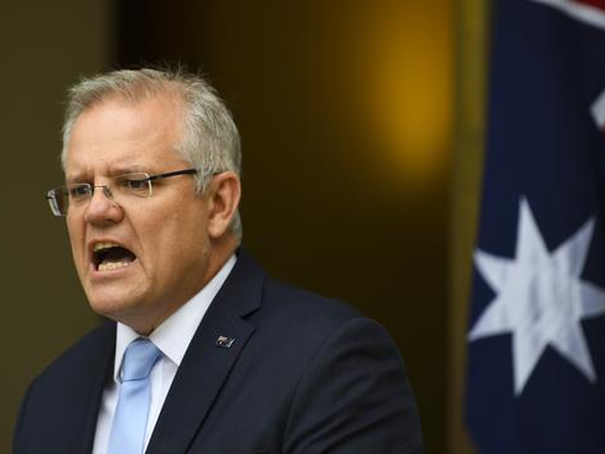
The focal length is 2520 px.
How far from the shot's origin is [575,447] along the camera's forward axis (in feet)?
22.4

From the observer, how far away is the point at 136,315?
195 inches

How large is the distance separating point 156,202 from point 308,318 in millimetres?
369

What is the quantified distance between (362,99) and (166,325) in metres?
4.26

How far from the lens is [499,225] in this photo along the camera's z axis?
704 cm

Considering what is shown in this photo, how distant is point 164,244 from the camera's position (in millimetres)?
4876

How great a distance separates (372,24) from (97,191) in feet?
14.7

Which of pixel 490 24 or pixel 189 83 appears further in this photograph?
pixel 490 24

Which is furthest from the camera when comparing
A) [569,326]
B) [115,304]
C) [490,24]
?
[490,24]

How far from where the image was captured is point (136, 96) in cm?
498

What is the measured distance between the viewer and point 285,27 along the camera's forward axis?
369 inches

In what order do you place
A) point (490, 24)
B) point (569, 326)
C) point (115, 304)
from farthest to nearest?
point (490, 24) → point (569, 326) → point (115, 304)

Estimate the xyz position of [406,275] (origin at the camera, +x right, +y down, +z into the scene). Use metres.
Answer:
(0.38, 0.18, 9.15)

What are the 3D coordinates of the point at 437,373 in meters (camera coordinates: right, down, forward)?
(0.48, 0.53, 9.03)

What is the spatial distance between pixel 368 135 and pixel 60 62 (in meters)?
1.22

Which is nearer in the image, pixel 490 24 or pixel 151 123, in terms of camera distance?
pixel 151 123

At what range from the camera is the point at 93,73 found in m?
9.39

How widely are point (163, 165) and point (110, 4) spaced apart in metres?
4.55

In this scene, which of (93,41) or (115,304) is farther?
(93,41)

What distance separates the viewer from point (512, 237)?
6985 mm

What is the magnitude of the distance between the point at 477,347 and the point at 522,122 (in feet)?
2.11

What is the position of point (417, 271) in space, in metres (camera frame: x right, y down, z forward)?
(0.41, 0.16, 9.12)

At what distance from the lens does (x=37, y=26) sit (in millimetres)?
9503
